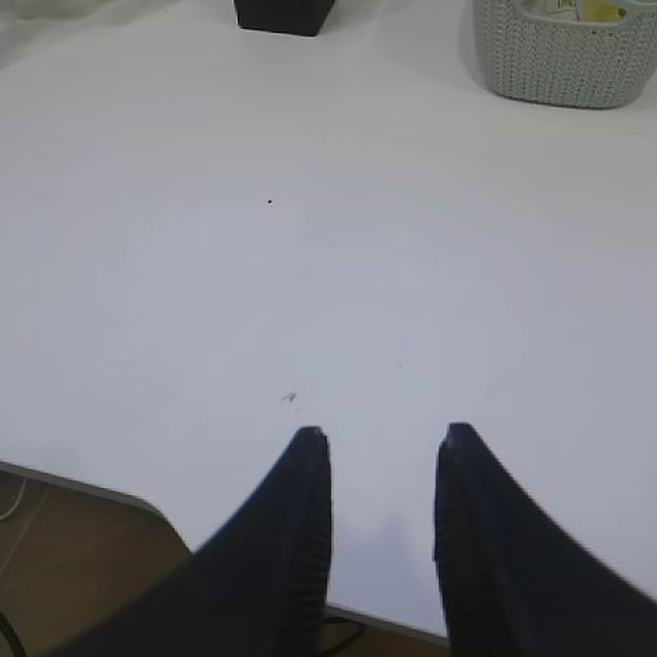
In the wrist camera view, aligning the jaws with the pen holder at x=538, y=58 takes a move of 122mm to the right and 32mm up.
The pen holder at x=538, y=58 appears at a camera distance of 489mm.
